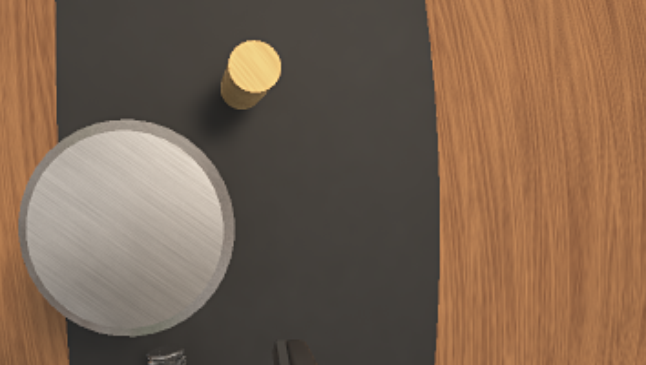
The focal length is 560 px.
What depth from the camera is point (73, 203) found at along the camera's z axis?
16.9cm

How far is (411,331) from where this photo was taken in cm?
31.5

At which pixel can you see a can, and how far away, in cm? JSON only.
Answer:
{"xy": [126, 227], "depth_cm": 17.3}

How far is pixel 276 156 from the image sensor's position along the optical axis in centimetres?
29.5

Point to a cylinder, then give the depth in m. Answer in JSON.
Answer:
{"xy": [249, 73], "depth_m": 0.232}

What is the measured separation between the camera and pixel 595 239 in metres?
0.349

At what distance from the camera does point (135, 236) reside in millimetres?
174

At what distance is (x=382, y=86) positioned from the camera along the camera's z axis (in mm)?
309
